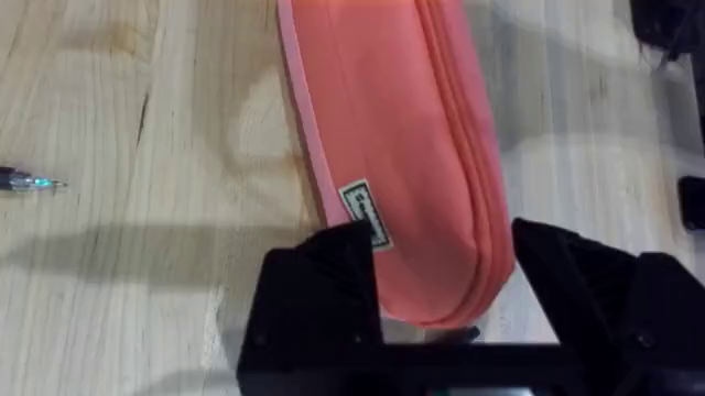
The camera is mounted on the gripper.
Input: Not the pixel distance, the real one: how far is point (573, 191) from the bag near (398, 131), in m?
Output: ~0.19 m
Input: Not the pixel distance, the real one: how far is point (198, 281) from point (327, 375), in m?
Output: ~0.14 m
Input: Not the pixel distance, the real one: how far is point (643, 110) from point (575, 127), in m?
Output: ~0.08 m
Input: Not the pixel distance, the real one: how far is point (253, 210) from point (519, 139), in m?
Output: ~0.20 m
